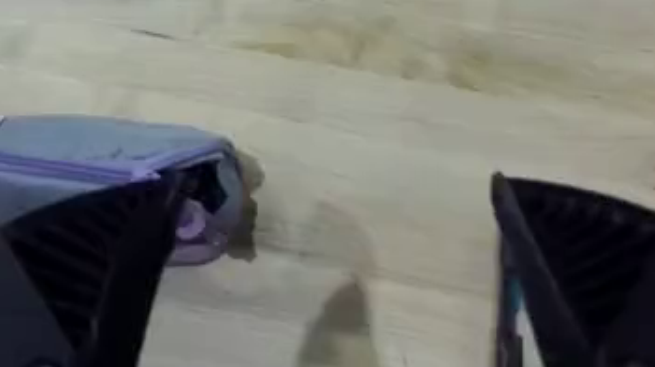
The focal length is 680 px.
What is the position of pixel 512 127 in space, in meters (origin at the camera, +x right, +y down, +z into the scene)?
(0.122, -0.037, 0.448)

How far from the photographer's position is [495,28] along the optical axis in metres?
0.468

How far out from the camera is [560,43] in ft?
1.512

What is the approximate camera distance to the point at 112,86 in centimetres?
48.3

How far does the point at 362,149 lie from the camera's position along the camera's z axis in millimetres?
453

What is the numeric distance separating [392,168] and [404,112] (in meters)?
0.040

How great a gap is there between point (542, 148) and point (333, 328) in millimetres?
177

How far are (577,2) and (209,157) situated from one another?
0.914 feet

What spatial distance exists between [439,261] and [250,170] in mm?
136

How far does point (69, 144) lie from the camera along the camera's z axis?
15.46 inches

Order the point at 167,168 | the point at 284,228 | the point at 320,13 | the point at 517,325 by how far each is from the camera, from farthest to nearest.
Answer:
the point at 320,13
the point at 284,228
the point at 517,325
the point at 167,168

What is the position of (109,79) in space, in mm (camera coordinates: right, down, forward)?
(-156, -75, 485)

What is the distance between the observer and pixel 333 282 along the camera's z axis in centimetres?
43.2

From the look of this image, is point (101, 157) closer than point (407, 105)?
Yes

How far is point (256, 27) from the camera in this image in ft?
1.593

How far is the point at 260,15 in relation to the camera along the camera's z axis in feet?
1.600

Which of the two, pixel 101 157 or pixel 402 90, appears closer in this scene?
pixel 101 157
